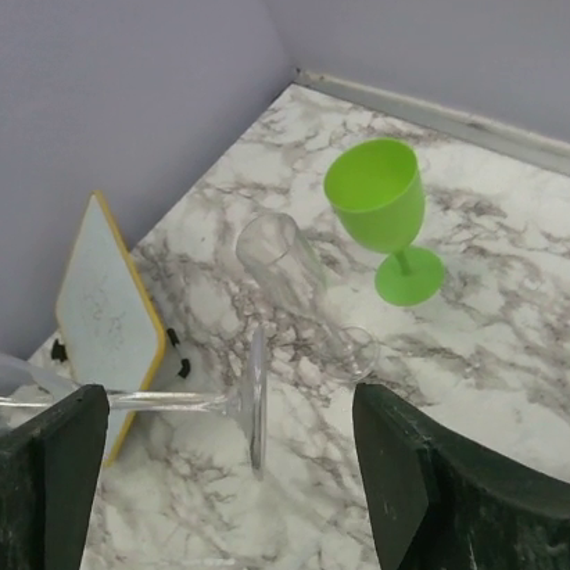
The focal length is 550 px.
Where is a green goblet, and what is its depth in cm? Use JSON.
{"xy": [370, 185], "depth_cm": 49.9}
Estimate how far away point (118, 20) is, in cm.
70.4
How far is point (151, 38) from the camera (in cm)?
74.2
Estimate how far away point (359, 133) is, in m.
0.742
